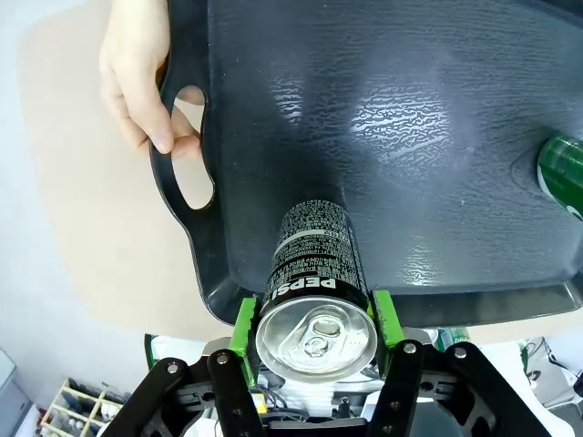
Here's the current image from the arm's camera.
How far off is pixel (17, 341) from whoever took this picture? -> About 228.0 cm.
Could you check if pixel (361, 303) is closer to the camera than 6 cm? -> No.
Compare the depth of pixel (220, 369) and pixel (86, 58); which is closer to the camera? -> Pixel (220, 369).
Distance of pixel (15, 329) from the lens? -> About 217.5 cm.
Let me know the depth of pixel (524, 388). -> About 57.5 cm.
What distance separates pixel (94, 316) from the camera? -> About 59.7 cm.
